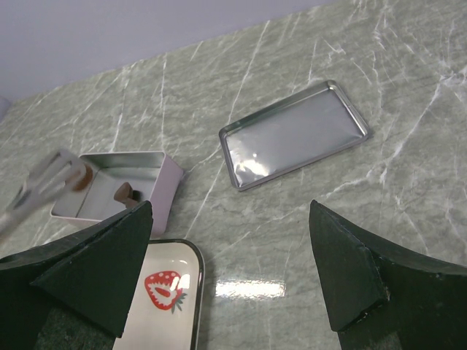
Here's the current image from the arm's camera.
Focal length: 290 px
Where should a text box go to avoid covering the metal tin near (315, 123), right or left?
a) right b) left
b
Assuming grippers parked at each side edge of the image and the closer one picks things up, will the left gripper pick up the metal tin near (315, 123)?
a) no b) yes
a
